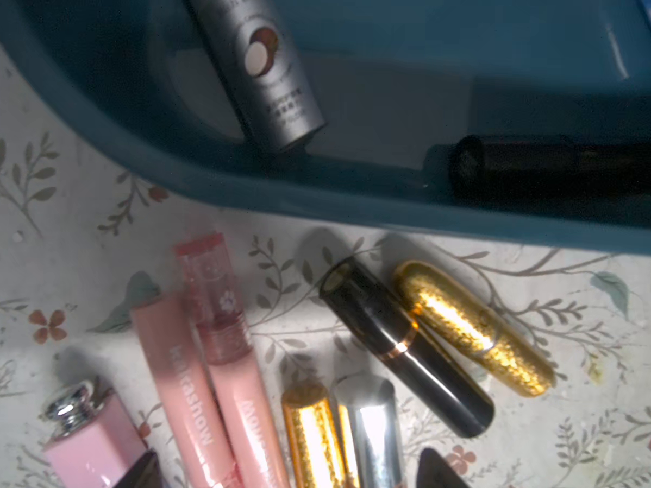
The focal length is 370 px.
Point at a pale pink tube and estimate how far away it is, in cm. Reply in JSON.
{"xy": [216, 306], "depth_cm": 12.0}
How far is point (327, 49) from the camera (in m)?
0.12
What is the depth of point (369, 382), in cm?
13.9
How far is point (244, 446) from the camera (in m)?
0.13
